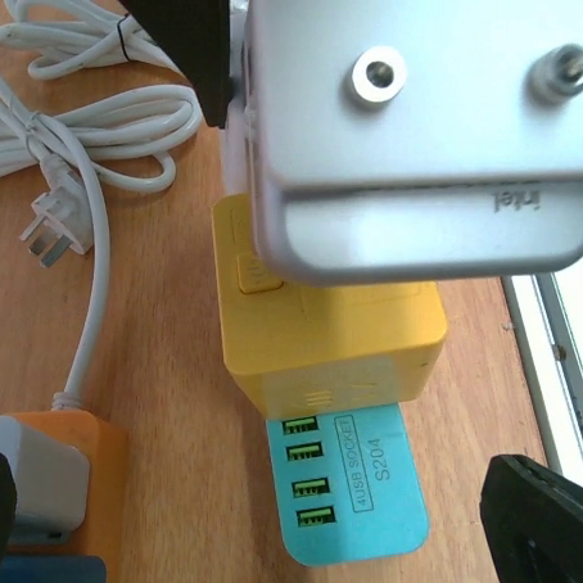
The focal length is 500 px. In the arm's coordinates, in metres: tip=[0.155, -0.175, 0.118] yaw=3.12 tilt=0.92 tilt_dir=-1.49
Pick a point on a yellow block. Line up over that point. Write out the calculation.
Yellow block: pixel (333, 340)
Where the gripper would land: (284, 513)
Gap right in the image ≈ 0.019 m
Gap up in the image ≈ 0.037 m
Image right, in the arm's axes = (cos(yaw), sin(yaw)) = (cos(3.12), sin(3.12)) = (-1.000, 0.022)
Image up, in the arm's axes = (-sin(yaw), cos(yaw)) = (-0.022, -1.000)
Move = gap right × image right + gap up × image up = 0.019 × (-1.000, 0.022) + 0.037 × (-0.022, -1.000) = (-0.020, -0.037) m
New position = tip + move = (0.155, -0.175) + (-0.020, -0.037) = (0.135, -0.212) m
Distance to move = √((-0.020)² + (-0.037)²) = 0.042 m
Lined up before the move (within 0.02 m)? 0.042 ≥ 0.02, so no
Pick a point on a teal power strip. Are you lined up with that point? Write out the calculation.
Teal power strip: pixel (365, 495)
Where the gripper would land: (284, 513)
Gap right in the image ≈ 0.028 m
Gap up in the image ≈ 0.006 m
Image right, in the arm's axes = (cos(yaw), sin(yaw)) = (cos(3.12), sin(3.12)) = (-1.000, 0.022)
Image up, in the arm's axes = (-sin(yaw), cos(yaw)) = (-0.022, -1.000)
Move = gap right × image right + gap up × image up = 0.028 × (-1.000, 0.022) + 0.006 × (-0.022, -1.000) = (-0.028, -0.005) m
New position = tip + move = (0.155, -0.175) + (-0.028, -0.005) = (0.127, -0.180) m
Distance to move = √((-0.028)² + (-0.005)²) = 0.028 m
Lined up (within 0.02 m)? 0.028 ≥ 0.02, so no
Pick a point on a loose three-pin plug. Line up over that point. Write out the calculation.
Loose three-pin plug: pixel (44, 238)
Where the gripper would land: (284, 513)
Gap right in the image ≈ -0.120 m
Gap up in the image ≈ 0.130 m
Image right, in the arm's axes = (cos(yaw), sin(yaw)) = (cos(3.12), sin(3.12)) = (-1.000, 0.022)
Image up, in the arm's axes = (-sin(yaw), cos(yaw)) = (-0.022, -1.000)
Move = gap right × image right + gap up × image up = -0.120 × (-1.000, 0.022) + 0.130 × (-0.022, -1.000) = (0.117, -0.133) m
New position = tip + move = (0.155, -0.175) + (0.117, -0.133) = (0.272, -0.308) m
Distance to move = √(0.117² + (-0.133)²) = 0.177 m
Lined up before the move (within 0.02 m)? 0.177 ≥ 0.02, so no
